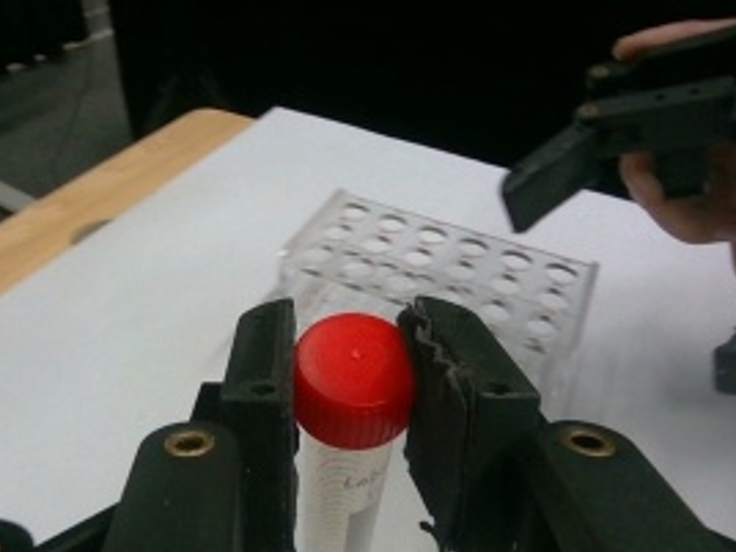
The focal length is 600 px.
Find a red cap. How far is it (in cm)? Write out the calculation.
Position in the image: (355, 372)
Edges: (354, 314), (354, 449)
Size in the image = 449 - 314 = 135 px
Physical size: about 2.2 cm
Distance = focal length * physical size / size in the image = 600 * 2.2 / 135 = 9.8 cm
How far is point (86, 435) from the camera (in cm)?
31.8
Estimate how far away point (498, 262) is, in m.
0.323
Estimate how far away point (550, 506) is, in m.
0.065
